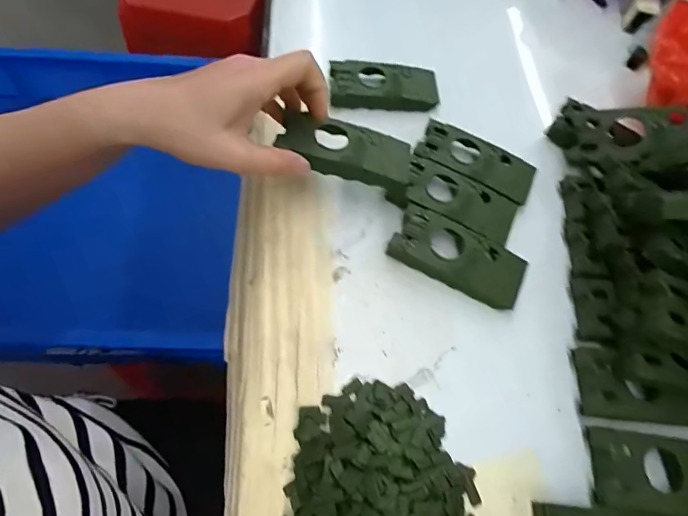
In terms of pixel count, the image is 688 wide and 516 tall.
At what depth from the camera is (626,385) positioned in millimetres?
285

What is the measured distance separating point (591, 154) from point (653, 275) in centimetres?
13.0

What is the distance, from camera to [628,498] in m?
0.259

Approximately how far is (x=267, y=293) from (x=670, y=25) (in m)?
0.412

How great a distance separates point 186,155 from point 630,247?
0.317m

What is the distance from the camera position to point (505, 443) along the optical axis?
0.921 ft

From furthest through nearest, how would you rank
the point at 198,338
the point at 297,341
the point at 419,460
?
1. the point at 198,338
2. the point at 297,341
3. the point at 419,460

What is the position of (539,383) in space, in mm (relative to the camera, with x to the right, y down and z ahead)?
(141, 90, 302)

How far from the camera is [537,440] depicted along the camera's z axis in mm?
281

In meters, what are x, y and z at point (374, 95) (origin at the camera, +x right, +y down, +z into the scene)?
(0.029, -0.152, 0.393)

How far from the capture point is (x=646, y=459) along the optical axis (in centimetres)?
26.6

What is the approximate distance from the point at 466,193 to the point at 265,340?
20.1 centimetres

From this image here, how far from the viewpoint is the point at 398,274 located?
331mm

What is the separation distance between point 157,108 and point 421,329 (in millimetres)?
232

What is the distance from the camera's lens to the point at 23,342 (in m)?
0.380

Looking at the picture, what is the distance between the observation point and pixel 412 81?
0.403m

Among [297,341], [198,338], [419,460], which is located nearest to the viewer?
[419,460]

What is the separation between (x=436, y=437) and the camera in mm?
277

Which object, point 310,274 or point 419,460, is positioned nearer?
point 419,460

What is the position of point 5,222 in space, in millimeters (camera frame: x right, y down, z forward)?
(-262, -28, 325)

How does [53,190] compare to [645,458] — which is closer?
[645,458]

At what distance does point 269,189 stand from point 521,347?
234 mm

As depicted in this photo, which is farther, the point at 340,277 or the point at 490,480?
the point at 340,277
